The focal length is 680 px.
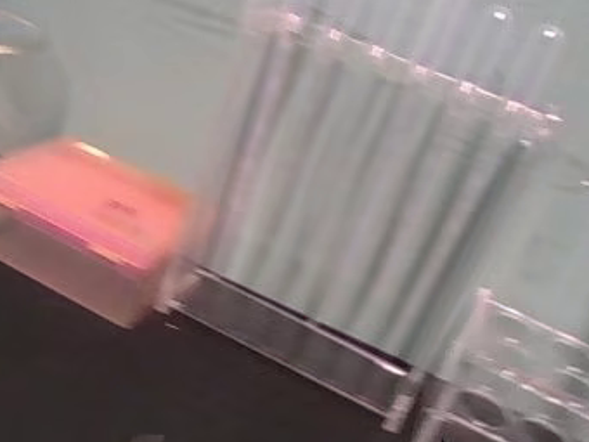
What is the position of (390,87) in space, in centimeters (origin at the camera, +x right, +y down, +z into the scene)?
(5.4, -7.5, 38.7)

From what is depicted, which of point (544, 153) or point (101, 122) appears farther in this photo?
point (101, 122)

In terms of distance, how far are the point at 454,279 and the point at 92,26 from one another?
277 millimetres

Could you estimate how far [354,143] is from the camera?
40.5cm

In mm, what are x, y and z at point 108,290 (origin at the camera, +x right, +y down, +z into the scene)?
(-104, 39, 376)

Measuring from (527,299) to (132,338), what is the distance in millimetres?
230

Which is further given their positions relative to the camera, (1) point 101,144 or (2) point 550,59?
(1) point 101,144

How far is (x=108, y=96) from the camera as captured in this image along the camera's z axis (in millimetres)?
448

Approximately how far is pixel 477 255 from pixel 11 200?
0.27m

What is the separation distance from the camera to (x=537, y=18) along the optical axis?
0.35m

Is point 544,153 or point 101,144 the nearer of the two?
point 544,153

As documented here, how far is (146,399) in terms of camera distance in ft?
1.10

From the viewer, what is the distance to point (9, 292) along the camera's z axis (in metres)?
0.37

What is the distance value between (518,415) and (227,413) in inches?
6.74

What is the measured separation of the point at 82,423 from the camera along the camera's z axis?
1.014ft

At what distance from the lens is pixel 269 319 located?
435mm

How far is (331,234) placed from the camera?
0.43 metres

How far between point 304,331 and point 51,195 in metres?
0.18

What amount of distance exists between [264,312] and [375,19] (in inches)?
7.51

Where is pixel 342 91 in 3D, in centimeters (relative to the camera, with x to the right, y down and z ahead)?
(2.7, -7.5, 39.7)

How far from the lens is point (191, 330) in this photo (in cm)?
39.8
